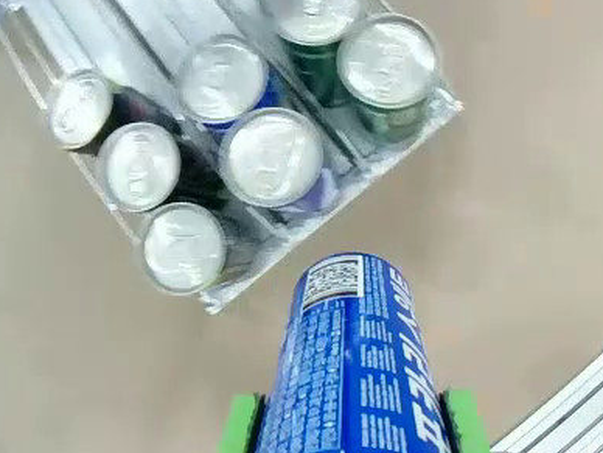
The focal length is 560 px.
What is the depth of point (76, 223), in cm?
43.7
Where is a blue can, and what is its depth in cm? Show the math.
Position in the image: (226, 81)
Opposite edges: (183, 106), (265, 60)
Span in pixels = √((265 − 183)² + (106 − 60)²) = 94 px
True span ≈ 5.0 cm
Distance = focal length × true span / span in pixels = 560 × 5.0 / 94 = 29.8 cm
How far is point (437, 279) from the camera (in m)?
0.417
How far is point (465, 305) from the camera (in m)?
0.416
